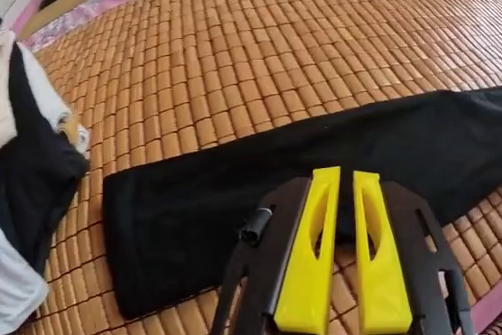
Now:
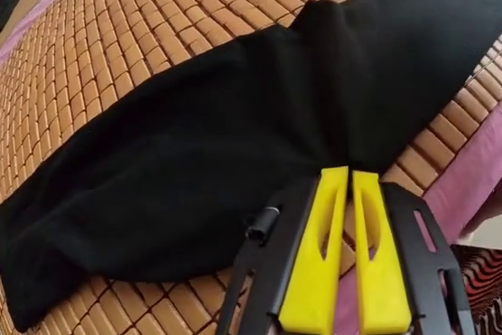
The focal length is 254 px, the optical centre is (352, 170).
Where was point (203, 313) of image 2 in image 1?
hidden
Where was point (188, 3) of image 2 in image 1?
[380, 61]
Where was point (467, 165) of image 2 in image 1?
out of view
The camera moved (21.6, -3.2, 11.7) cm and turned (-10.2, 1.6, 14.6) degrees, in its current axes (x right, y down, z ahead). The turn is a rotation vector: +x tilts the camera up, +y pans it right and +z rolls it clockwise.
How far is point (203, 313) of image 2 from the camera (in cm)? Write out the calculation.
Same point in image 1: hidden, so can't triangulate
Depth ≈ 17.1 cm
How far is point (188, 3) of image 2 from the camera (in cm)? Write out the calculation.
Same point in image 1: (380, 61)
Lens distortion: too large to triangulate
Depth ≈ 27.4 cm
